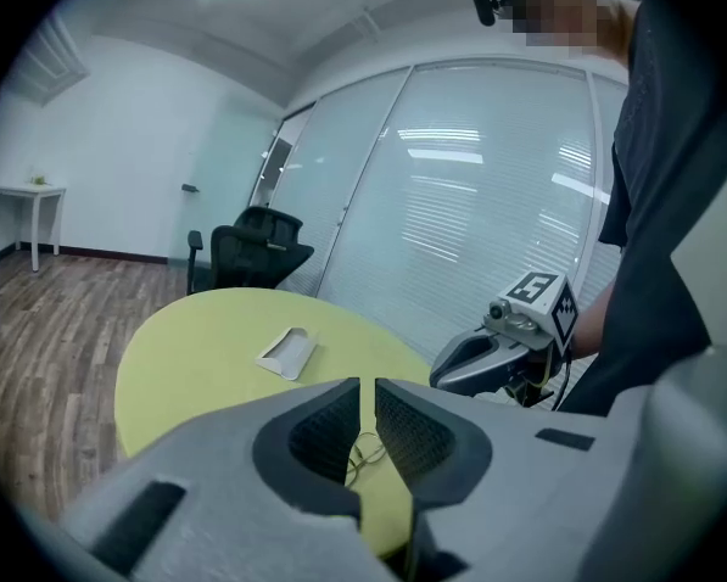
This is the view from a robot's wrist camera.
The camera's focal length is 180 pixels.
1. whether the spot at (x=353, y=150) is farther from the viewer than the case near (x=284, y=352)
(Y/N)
Y
